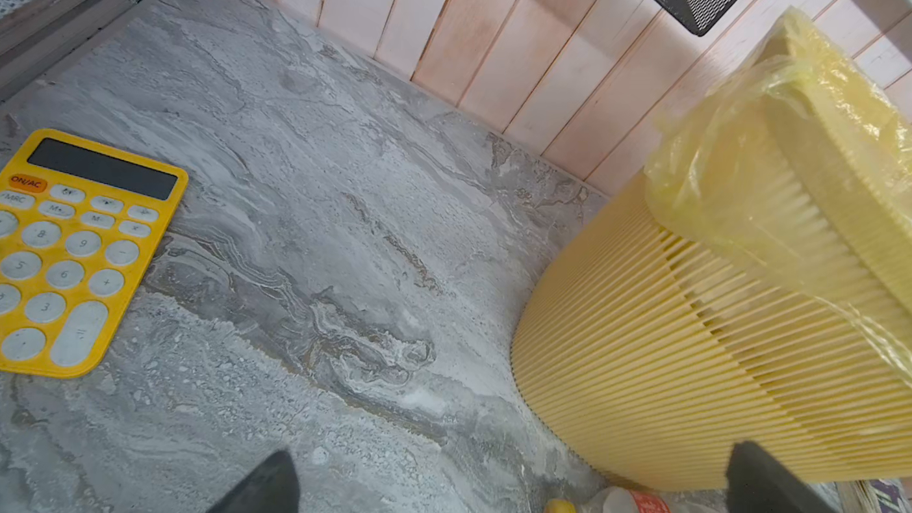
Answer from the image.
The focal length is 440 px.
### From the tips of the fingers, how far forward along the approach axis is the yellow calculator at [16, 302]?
0.139 m

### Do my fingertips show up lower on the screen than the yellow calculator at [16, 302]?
yes

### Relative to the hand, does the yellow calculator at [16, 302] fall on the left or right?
left

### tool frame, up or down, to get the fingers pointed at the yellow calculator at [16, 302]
down

